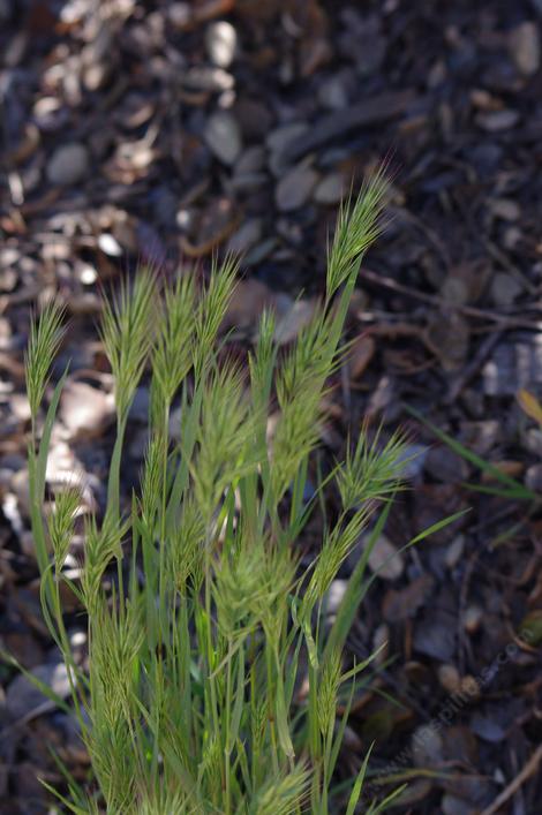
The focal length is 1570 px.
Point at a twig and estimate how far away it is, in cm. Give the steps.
Position in the image: (473, 367)
Endpoints: (445, 404), (499, 330)
Apparent span = sqrt((499 - 445)**2 + (404 - 330)**2) = 92 px
True span ~ 5.2 cm
Depth = focal length * true span / apparent span = 1570 * 5.2 / 92 = 88.7 cm
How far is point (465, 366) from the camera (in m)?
0.893
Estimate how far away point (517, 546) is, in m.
0.832
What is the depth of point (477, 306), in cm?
91.2
